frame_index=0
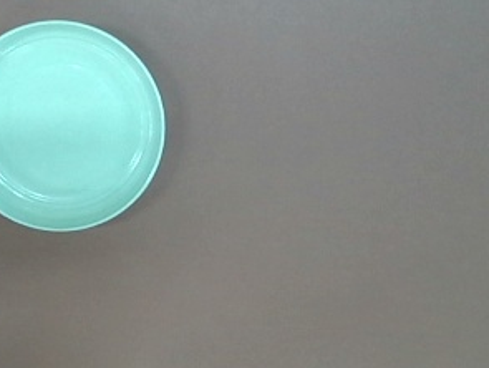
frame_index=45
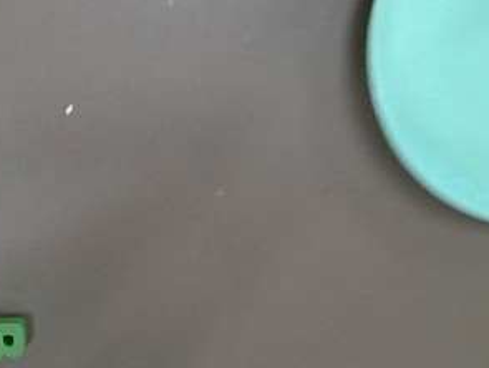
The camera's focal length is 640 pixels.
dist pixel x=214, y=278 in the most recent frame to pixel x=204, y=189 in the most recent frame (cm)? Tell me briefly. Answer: Estimated: 5.5 centimetres.
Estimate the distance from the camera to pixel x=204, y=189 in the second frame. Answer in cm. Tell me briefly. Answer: Looks like 37.2 centimetres.
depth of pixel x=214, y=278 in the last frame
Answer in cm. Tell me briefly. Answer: Estimated at 38.6 centimetres.
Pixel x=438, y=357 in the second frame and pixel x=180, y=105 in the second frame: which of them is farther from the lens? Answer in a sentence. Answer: Pixel x=438, y=357 in the second frame is the farther one.
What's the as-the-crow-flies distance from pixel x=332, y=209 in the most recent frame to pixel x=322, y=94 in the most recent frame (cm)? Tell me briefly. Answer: 6.7 centimetres or so.
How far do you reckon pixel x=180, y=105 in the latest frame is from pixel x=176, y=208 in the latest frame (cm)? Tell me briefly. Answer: Looks like 6.0 centimetres.
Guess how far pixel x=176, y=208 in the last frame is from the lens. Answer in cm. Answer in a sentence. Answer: The camera is 37.3 centimetres from pixel x=176, y=208 in the last frame.
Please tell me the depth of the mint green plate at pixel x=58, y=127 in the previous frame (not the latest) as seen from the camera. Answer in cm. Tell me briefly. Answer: 59.5 centimetres, roughly.
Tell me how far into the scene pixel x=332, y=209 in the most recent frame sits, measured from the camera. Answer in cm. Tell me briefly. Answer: Close to 38.4 centimetres.
